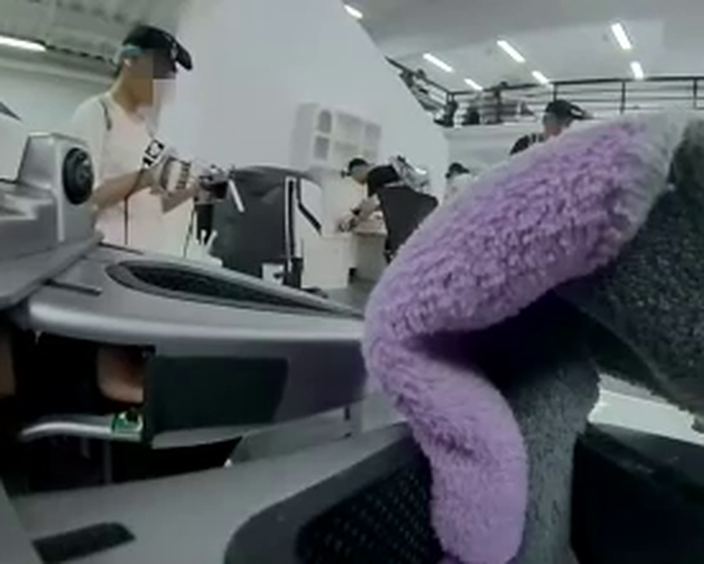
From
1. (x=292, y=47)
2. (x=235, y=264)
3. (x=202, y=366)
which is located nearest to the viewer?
(x=202, y=366)

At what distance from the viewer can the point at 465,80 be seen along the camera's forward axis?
608.2 centimetres

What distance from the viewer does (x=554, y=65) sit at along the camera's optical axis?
499.9cm

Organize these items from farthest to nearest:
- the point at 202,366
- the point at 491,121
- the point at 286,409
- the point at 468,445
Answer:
the point at 491,121 → the point at 286,409 → the point at 202,366 → the point at 468,445

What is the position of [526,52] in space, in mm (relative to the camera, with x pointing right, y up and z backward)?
(2610, 3809, -5178)

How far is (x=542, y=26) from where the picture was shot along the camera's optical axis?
4.692 meters

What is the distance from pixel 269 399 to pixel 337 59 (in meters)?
4.591

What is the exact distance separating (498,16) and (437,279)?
22.302 feet

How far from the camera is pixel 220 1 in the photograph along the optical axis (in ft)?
9.402

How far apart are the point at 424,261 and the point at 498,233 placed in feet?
0.046

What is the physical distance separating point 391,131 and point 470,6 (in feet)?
9.124

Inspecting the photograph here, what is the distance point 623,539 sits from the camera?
6.2cm

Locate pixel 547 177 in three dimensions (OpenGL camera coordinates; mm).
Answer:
(29, 16, -51)

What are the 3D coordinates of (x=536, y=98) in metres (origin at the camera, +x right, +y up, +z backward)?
(2.817, 3.010, -5.279)

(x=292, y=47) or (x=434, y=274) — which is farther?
(x=292, y=47)

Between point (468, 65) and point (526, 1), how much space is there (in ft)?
5.064

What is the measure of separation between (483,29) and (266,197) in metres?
5.093

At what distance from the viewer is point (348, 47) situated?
4072 millimetres

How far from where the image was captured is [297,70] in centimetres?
365.5

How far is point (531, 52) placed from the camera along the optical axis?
5.127 m

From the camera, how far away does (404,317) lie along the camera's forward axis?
68 mm

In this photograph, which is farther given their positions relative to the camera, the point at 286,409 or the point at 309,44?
the point at 309,44

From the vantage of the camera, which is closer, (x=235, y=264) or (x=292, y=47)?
(x=235, y=264)
